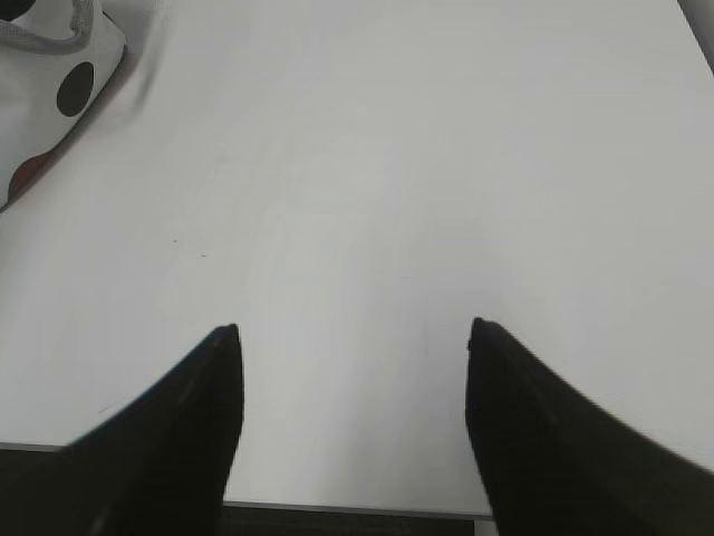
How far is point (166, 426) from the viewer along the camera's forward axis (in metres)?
0.08

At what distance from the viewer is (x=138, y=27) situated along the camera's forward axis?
559 millimetres

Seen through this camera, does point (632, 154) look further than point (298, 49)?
No

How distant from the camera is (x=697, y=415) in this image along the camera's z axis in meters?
0.33

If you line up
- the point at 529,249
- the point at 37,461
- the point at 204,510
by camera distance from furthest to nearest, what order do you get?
1. the point at 529,249
2. the point at 37,461
3. the point at 204,510

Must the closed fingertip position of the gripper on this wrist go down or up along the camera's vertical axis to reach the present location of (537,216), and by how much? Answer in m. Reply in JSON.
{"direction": "up", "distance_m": 0.049}

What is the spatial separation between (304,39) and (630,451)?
0.53 m

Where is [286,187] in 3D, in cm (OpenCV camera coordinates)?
(-5.8, -4.8, 43.5)

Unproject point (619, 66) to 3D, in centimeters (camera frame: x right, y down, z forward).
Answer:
(23.6, -16.4, 50.1)

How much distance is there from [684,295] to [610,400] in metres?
0.10

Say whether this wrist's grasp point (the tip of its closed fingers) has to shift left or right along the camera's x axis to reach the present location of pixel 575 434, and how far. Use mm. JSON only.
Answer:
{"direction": "right", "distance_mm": 31}

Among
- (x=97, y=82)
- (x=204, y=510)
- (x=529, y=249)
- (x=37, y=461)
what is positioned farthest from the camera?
(x=97, y=82)

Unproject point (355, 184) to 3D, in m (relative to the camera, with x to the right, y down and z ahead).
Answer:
(-0.003, -0.050, 0.434)

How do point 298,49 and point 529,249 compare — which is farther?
point 298,49

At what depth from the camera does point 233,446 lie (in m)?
0.11

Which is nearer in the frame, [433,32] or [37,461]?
[37,461]

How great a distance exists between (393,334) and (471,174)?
15.3 cm

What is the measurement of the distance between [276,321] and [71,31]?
291 mm

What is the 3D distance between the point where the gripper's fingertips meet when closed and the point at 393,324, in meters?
0.25

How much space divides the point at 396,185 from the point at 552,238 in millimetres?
123

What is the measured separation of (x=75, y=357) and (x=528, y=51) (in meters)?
0.46

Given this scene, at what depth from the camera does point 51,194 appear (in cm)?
44.0

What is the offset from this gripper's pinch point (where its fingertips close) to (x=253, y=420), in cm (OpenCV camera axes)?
(-6.3, 7.9, 21.1)

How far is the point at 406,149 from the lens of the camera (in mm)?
453

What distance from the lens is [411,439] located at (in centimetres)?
32.3

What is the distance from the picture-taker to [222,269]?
0.39 m

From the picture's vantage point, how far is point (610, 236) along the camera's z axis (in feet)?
1.30
